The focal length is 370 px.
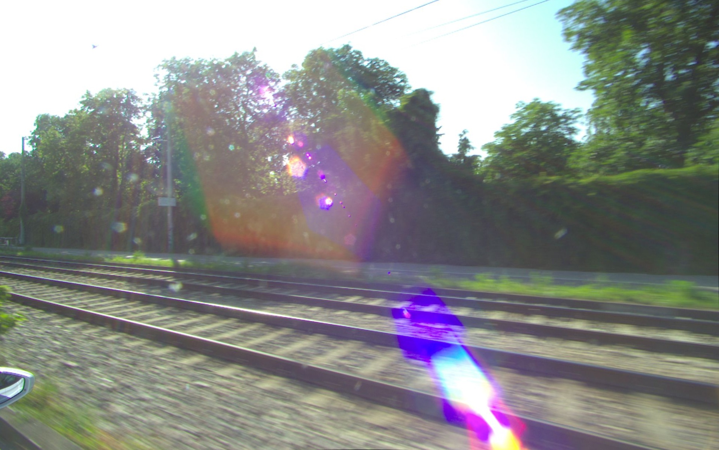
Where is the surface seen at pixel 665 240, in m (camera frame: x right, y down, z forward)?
(8.88, 0.24, 10.69)

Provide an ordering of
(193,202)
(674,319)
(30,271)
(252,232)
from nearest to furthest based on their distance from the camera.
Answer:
1. (674,319)
2. (30,271)
3. (252,232)
4. (193,202)

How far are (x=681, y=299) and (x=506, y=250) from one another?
241 inches

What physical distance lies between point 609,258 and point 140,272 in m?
16.4

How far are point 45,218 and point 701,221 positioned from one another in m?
46.4

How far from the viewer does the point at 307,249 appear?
17980 millimetres

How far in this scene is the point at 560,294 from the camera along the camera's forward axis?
7.46 meters

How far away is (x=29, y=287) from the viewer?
35.3 feet

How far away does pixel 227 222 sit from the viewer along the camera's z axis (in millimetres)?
20542

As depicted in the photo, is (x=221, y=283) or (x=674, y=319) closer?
(x=674, y=319)

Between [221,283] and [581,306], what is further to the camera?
[221,283]

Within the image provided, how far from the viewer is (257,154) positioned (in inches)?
1060

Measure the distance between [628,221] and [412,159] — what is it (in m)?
7.33

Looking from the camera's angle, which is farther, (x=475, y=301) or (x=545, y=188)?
(x=545, y=188)

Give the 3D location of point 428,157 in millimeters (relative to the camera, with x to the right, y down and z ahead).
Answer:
(2776, -2895, 14961)

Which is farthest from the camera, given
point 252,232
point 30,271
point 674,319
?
point 252,232

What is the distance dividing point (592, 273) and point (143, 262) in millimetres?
17124

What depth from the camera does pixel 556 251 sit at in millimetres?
11964

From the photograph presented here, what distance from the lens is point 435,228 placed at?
1421cm

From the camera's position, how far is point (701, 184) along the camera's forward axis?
1018 centimetres

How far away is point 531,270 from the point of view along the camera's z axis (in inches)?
484

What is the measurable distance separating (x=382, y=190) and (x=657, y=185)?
29.1 feet

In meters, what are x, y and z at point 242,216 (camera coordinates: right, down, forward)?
(-6.40, -0.79, 20.03)
